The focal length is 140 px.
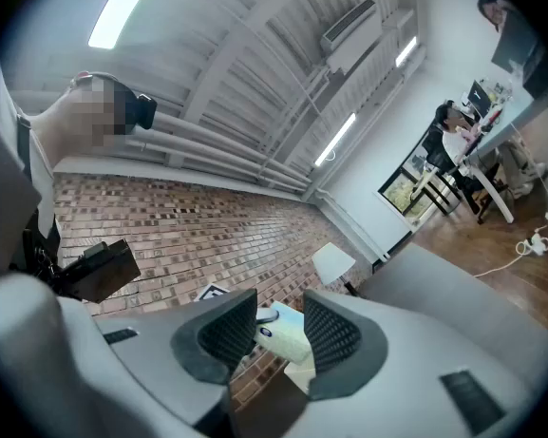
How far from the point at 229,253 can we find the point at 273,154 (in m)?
1.604

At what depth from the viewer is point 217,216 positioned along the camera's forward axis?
3.999 ft

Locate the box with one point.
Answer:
(296, 374)

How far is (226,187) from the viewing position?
5.529ft

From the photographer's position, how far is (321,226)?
9.102ft

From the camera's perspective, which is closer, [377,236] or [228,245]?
[228,245]

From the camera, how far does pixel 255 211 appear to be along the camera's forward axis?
1.663 metres

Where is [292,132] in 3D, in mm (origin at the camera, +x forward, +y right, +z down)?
(2178, 295, -1443)

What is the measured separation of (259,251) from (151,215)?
86.3 cm

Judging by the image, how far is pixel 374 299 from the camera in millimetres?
524

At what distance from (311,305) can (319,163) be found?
2.712 metres

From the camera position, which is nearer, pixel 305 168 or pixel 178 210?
pixel 178 210

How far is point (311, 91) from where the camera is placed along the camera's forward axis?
160.9 cm

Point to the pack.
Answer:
(284,334)

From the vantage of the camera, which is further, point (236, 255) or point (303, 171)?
point (303, 171)

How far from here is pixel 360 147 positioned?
9.799 ft

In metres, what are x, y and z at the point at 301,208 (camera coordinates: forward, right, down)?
(2.859, 0.556, -0.213)

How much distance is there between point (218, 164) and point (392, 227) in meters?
3.601

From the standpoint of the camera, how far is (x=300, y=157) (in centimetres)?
286.1
